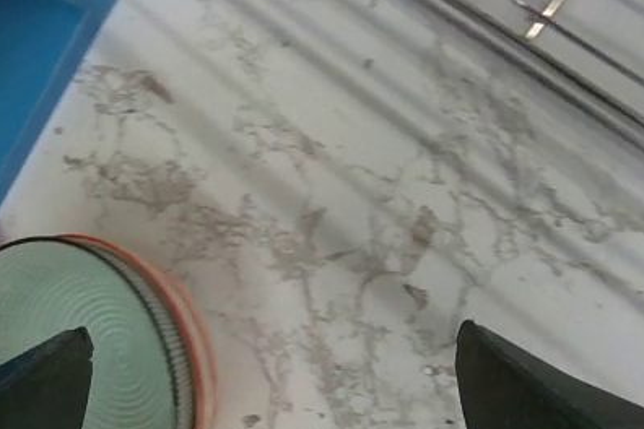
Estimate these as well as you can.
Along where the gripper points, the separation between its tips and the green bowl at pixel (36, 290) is 0.070 m.
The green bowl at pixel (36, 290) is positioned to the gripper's left.
